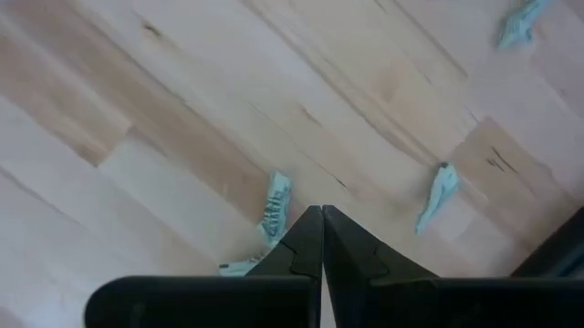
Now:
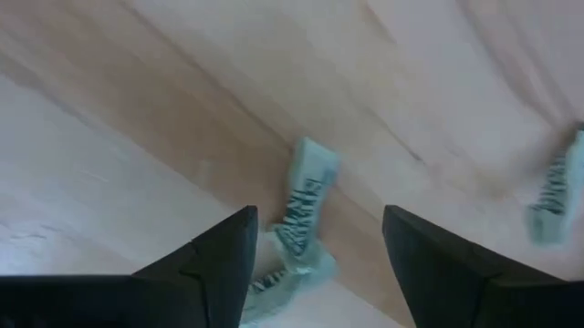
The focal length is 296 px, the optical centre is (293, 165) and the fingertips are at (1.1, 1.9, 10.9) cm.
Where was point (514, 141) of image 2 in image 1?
[402, 174]
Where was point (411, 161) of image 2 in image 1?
[338, 184]
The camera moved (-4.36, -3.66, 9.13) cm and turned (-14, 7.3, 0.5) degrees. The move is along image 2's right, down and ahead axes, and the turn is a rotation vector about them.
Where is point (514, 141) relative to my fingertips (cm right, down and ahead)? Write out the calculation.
Same point in image 1: (402, 174)
Lens distortion: small
Without the rotation = (402, 174) rotated by (14, -7.3, -0.5) degrees = (362, 101)
Parallax in x = 362 - 514 = -152 px
Pixels from centre = 362 - 293 = 69 px
Depth = (focal length * move right - pixels from centre * move ahead) / parallax = (296 * (-4.36) - 69 * 9.13) / (-152) = (-1290.56 - 629.97) / (-152) = -1920.53 / (-152) = 12.6 cm
Right of the camera = (x - centre x) * depth / focal length = (514 - 293) * 12.6 / 296 = 9.4 cm
Down from the camera = (y - centre y) * depth / focal length = (141 - 165) * 12.6 / 296 = -1.0 cm
From the fingertips = (right, down, depth) - fingertips = (9.4, -1.0, 12.6) - (1.1, 1.9, 10.9) = (8.3, -2.9, 1.7) cm
Would closing now pinch that exact spot? no
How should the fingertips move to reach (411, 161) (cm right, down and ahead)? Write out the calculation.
Same point in image 1: (338, 184)
Lens distortion: small
Without the rotation = (338, 184) rotated by (14, -7.3, -0.5) degrees = (300, 111)
Parallax in x = 300 - 411 = -111 px
Pixels from centre = 300 - 293 = 7 px
Depth = (focal length * move right - pixels from centre * move ahead) / parallax = (296 * (-4.36) - 7 * 9.13) / (-111) = (-1290.56 - 63.91) / (-111) = -1354.47 / (-111) = 12.2 cm
Right of the camera = (x - centre x) * depth / focal length = (411 - 293) * 12.2 / 296 = 4.9 cm
Down from the camera = (y - centre y) * depth / focal length = (161 - 165) * 12.2 / 296 = -0.2 cm
From the fingertips = (right, down, depth) - fingertips = (4.9, -0.2, 12.2) - (1.1, 1.9, 10.9) = (3.8, -2.1, 1.3) cm
Would closing now pinch that exact spot? no
